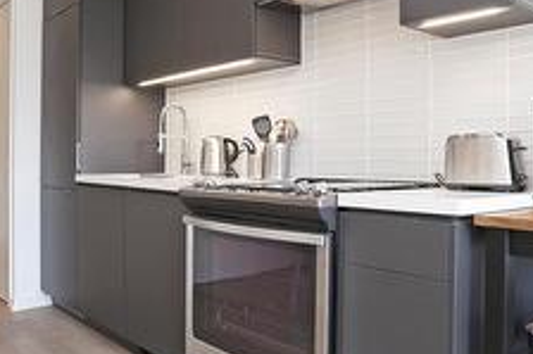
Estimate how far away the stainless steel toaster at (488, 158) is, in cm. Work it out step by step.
Endpoints: (440, 172), (527, 176)
True size: about 28.6 cm
Size in pixels = sqrt((527 - 440)^2 + (176 - 172)^2) = 87 px
Focal length: about 570 px
Distance = focal length * true size / size in pixels = 570 * 28.6 / 87 = 187.4 cm
